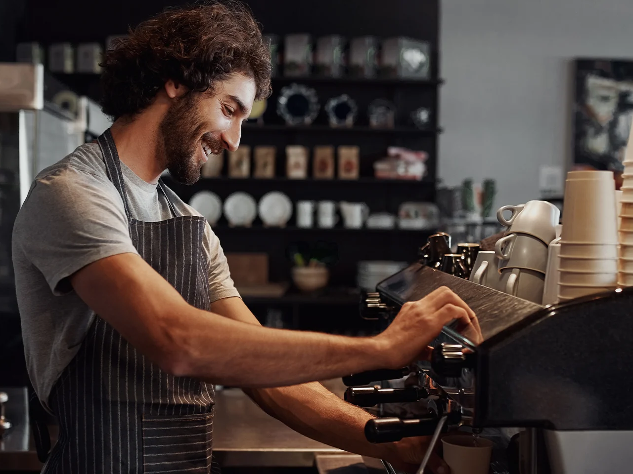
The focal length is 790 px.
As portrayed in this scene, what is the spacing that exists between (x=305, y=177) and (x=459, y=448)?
4.01m

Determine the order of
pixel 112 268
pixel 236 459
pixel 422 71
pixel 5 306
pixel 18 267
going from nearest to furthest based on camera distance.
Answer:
pixel 112 268 → pixel 18 267 → pixel 236 459 → pixel 5 306 → pixel 422 71

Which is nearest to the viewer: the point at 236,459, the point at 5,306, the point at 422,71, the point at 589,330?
the point at 589,330

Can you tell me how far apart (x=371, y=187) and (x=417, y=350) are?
168 inches

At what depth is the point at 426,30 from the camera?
5.20 meters

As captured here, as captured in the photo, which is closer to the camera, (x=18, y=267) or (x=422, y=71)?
(x=18, y=267)

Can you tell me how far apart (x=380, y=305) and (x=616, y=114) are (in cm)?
460

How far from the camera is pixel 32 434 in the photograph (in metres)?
1.76

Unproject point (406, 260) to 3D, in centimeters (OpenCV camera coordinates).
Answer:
(59, 16, 521)

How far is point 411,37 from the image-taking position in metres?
5.21

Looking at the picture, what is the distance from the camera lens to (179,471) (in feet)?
4.20

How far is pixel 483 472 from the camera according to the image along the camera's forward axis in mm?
1059

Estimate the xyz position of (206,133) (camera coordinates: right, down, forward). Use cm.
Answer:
(-19, -18, 140)

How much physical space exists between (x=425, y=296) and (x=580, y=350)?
342mm

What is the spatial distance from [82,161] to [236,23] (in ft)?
1.48

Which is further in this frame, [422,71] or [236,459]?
[422,71]

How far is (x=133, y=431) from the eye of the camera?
1.25 metres

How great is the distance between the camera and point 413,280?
1491mm

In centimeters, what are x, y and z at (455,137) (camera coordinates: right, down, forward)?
(98, -70, 555)

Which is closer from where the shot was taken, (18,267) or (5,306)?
(18,267)

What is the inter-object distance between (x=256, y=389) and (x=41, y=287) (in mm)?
502

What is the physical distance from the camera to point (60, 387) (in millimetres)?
1256

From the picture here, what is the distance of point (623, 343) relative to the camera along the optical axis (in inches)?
33.8
